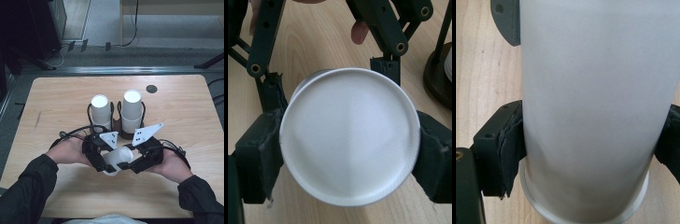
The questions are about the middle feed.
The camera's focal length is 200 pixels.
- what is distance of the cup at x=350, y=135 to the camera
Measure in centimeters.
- 8.2 cm
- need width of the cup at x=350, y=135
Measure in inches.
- 2.2 in
